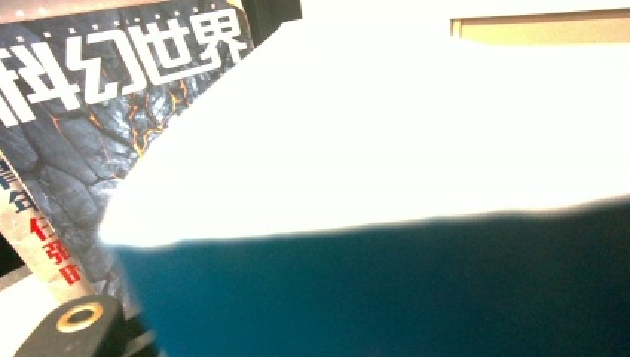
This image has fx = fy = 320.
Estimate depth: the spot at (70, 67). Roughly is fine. ~20 cm
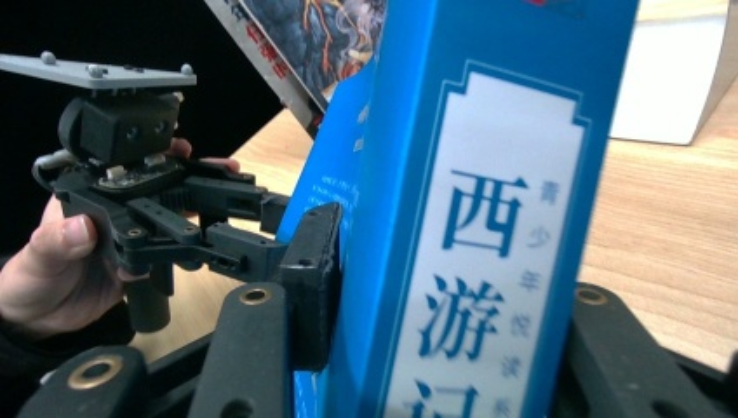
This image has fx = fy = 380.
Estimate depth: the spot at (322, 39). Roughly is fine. ~36 cm
